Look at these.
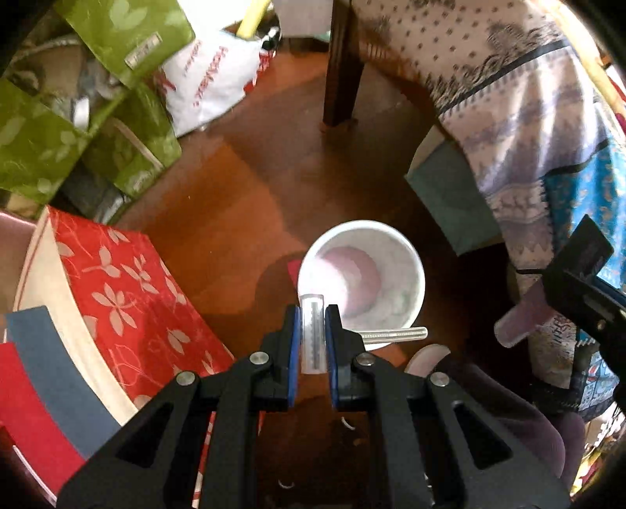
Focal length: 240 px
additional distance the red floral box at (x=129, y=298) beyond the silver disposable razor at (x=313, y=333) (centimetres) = 19.2
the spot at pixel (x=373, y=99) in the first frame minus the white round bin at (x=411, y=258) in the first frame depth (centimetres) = 24.5
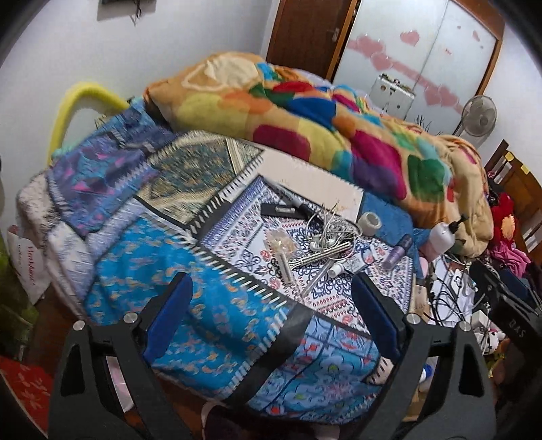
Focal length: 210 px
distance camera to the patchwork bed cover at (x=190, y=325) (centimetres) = 22.9
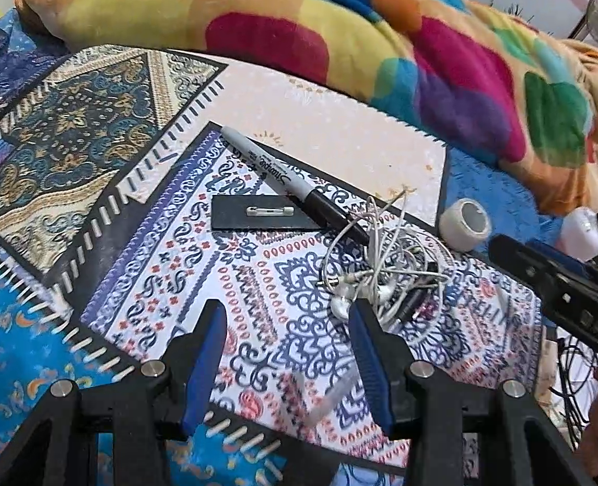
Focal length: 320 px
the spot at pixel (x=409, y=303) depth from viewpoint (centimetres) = 18.8
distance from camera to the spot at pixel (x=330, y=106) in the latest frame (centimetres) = 26.6
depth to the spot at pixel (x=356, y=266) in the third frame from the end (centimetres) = 49.3
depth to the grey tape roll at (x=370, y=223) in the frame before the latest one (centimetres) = 31.7
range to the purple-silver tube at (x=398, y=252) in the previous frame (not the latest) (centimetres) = 29.9
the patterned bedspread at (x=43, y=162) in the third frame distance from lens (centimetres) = 19.0
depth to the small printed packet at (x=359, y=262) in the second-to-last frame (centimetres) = 28.5
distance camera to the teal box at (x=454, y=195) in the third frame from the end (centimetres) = 43.5
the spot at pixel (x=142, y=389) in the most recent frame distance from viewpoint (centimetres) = 6.8
